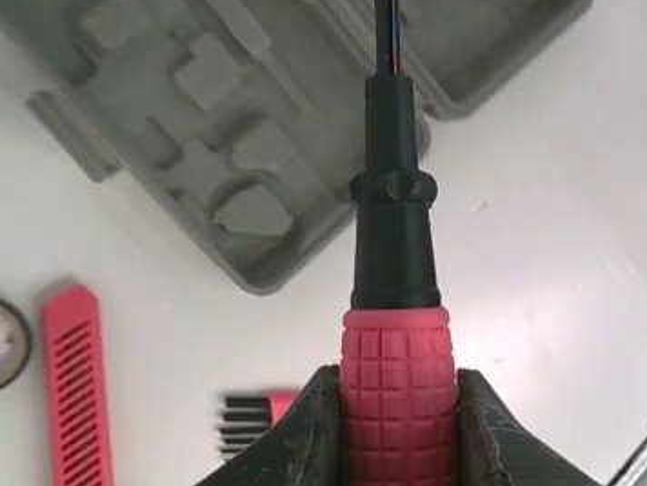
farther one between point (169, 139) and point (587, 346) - Point (587, 346)
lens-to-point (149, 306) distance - 13.1 inches
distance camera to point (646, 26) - 16.3 inches
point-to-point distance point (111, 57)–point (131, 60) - 0.3 inches
